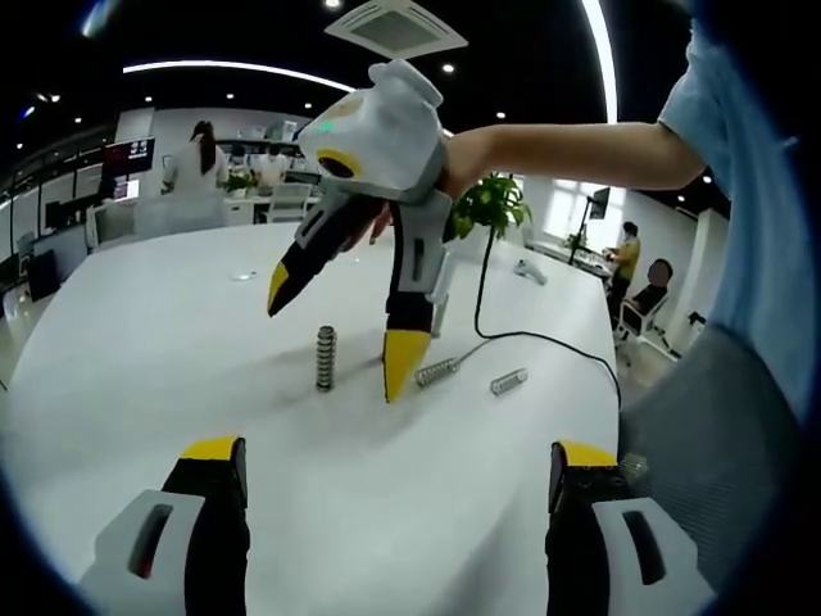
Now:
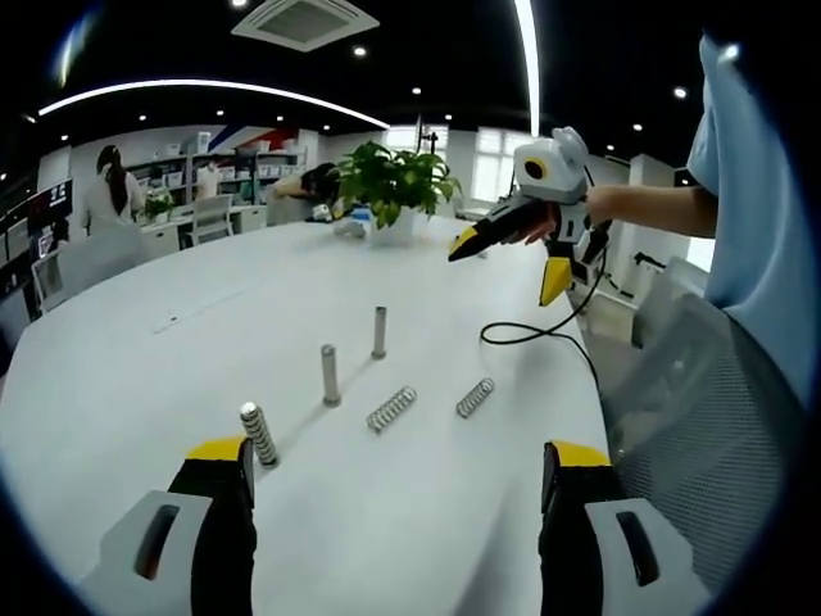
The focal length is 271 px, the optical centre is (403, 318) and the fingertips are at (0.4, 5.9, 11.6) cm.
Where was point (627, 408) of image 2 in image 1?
[641, 426]
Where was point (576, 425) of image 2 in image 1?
[589, 430]
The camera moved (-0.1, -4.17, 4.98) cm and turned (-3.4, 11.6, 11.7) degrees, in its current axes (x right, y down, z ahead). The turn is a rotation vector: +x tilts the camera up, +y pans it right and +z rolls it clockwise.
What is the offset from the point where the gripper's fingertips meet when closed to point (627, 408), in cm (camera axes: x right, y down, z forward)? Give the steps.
Same point in image 1: (641, 426)
Lens distortion: too large to triangulate
Estimated depth ≈ 21.0 cm
Right of the camera ≈ 24.9 cm
Down from the camera ≈ 10.0 cm
Offset = (right, down, depth) - fingertips = (24.9, 10.0, 21.0) - (0.4, 5.9, 11.6) = (24.5, 4.1, 9.4) cm
Between the fingers? no
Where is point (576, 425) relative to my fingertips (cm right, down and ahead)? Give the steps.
Same point in image 1: (589, 430)
Lens distortion: too large to triangulate
Estimated depth ≈ 21.2 cm
Right of the camera ≈ 17.1 cm
Down from the camera ≈ 10.5 cm
Offset = (right, down, depth) - fingertips = (17.1, 10.5, 21.2) - (0.4, 5.9, 11.6) = (16.7, 4.6, 9.6) cm
Between the fingers? no
